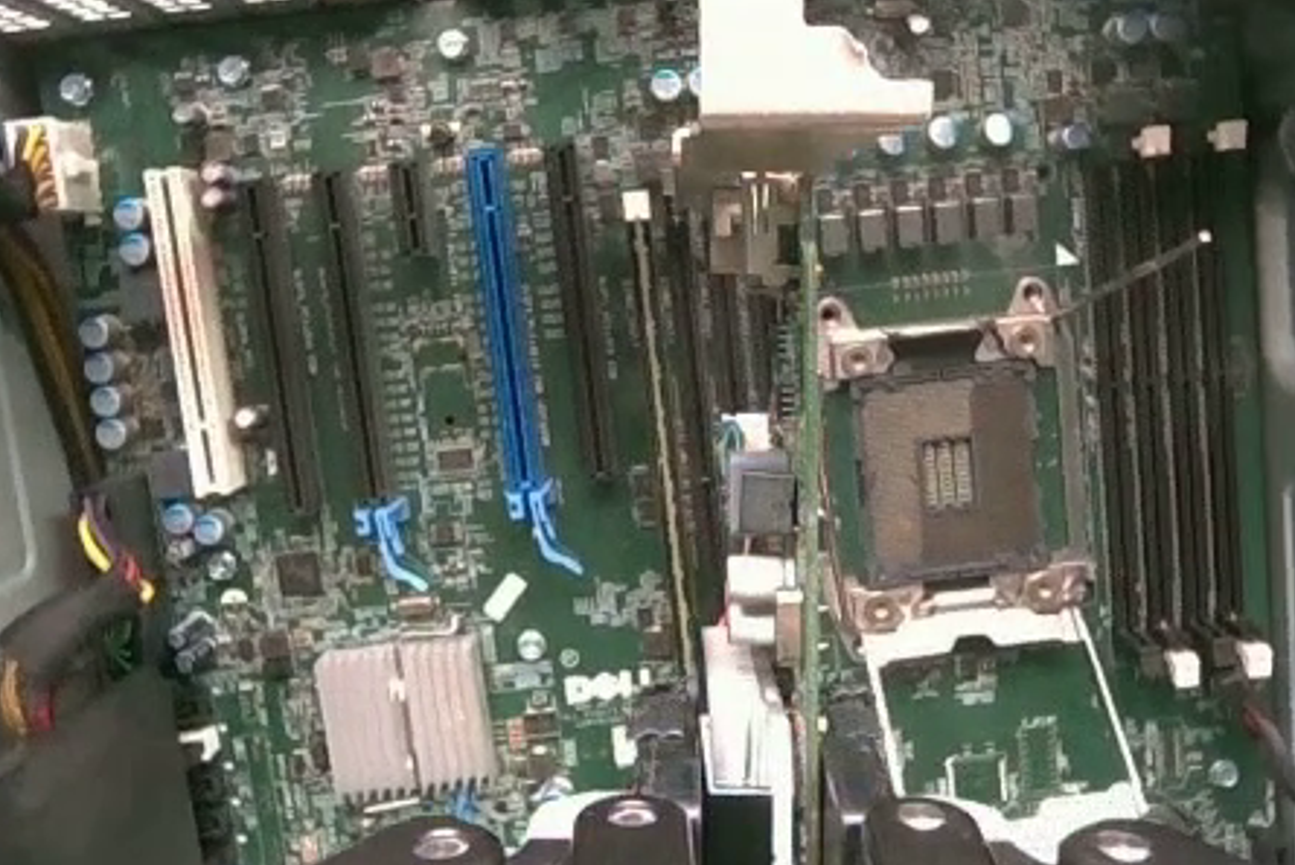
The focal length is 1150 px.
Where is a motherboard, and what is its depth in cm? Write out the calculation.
Pixel: (493, 409)
Edges: (109, 455), (1252, 340)
Apparent span = sqrt((1252 - 109)^2 + (455 - 340)^2) = 1149 px
Real span: about 31.7 cm
Depth = focal length * real span / apparent span = 1150 * 31.7 / 1149 = 31.7 cm
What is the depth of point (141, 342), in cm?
30.8
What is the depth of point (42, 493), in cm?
29.3
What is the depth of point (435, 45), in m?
0.30
